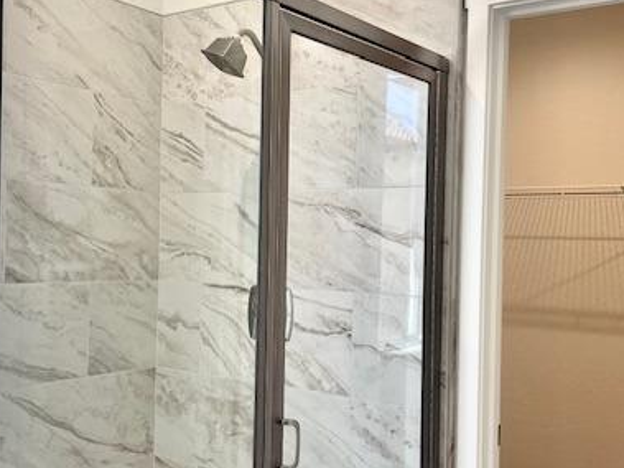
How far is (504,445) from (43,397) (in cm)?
325

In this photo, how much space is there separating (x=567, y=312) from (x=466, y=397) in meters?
2.14

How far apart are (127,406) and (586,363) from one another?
279 cm

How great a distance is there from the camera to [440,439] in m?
2.18

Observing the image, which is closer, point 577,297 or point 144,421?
point 144,421

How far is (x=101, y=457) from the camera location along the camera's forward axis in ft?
6.52

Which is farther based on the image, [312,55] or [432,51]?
[432,51]

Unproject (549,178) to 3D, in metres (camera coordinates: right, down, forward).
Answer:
(1.23, -0.29, 4.16)

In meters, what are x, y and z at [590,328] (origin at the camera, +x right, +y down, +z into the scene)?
(1.41, 0.48, 4.03)

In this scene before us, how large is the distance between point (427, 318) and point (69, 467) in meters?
0.99

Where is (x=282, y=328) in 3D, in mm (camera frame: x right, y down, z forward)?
(-66, 210, 1766)

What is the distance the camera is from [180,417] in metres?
2.03

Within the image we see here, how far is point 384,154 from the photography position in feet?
7.01

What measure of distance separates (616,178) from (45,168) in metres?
3.10

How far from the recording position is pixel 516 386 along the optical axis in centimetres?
427

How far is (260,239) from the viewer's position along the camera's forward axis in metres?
1.75

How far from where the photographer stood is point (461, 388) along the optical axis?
2.17 m

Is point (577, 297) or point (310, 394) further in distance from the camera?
point (577, 297)

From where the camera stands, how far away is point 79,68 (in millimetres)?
1851

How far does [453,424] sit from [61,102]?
130 centimetres

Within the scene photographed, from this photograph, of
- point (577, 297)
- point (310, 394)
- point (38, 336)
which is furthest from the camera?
point (577, 297)

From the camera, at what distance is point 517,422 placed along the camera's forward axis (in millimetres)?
4270

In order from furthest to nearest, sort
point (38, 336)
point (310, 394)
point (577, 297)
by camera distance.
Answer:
point (577, 297)
point (310, 394)
point (38, 336)
